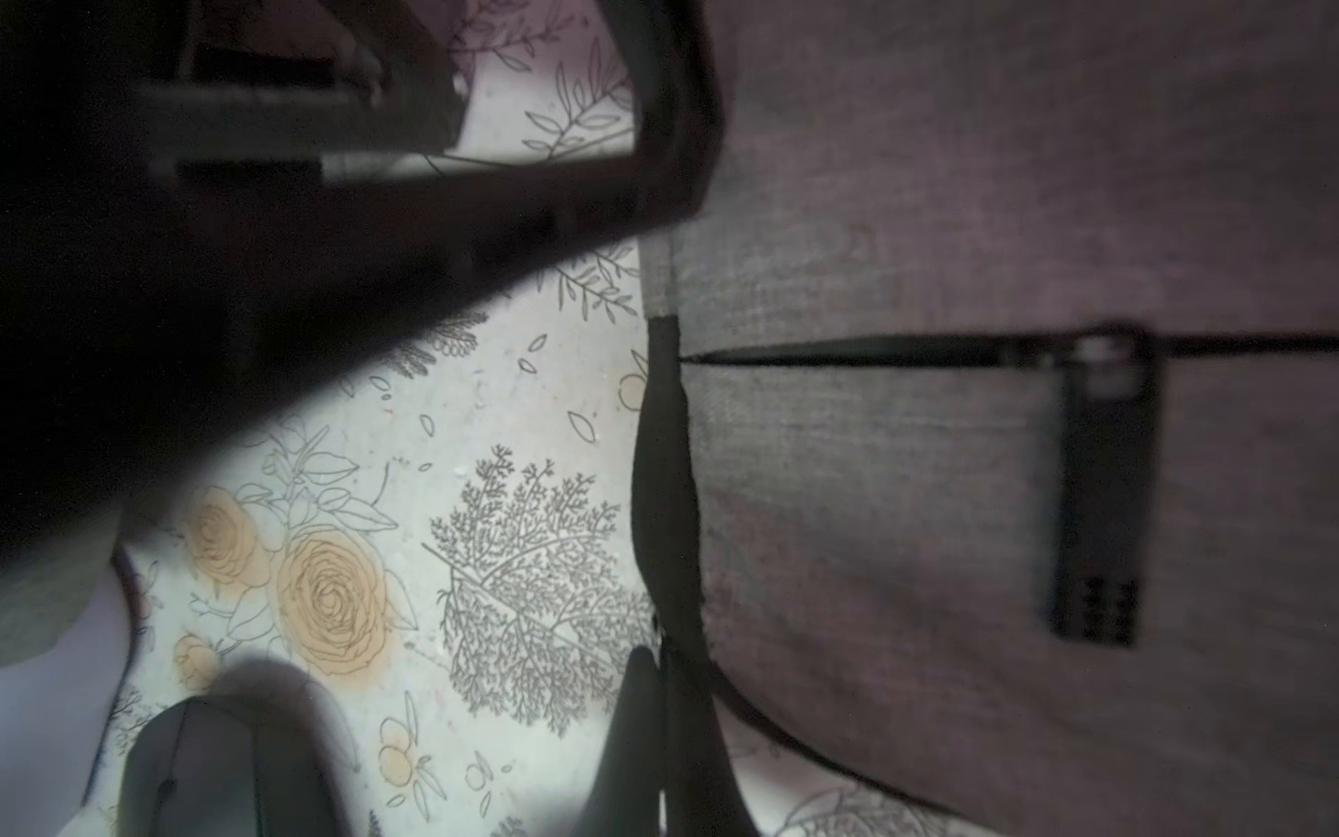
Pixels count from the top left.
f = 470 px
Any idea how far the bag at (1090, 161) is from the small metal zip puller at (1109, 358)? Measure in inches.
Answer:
1.0 inches
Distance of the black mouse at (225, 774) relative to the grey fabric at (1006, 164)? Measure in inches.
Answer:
7.9 inches
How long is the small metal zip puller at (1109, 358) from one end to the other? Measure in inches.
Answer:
1.9 inches
